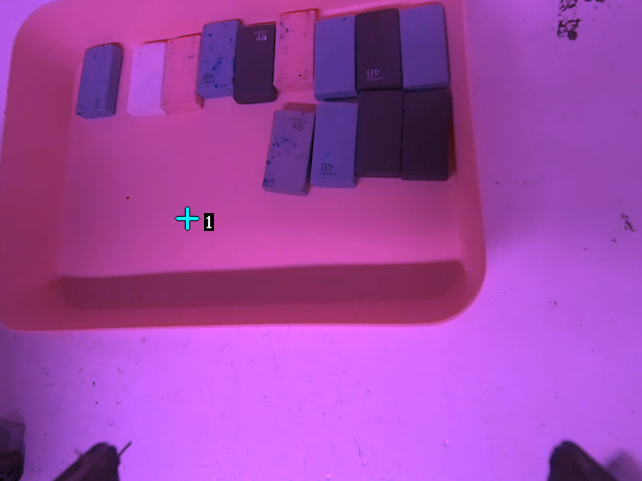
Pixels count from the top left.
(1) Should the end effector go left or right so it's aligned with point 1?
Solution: left
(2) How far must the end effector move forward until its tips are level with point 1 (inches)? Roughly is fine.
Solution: 7
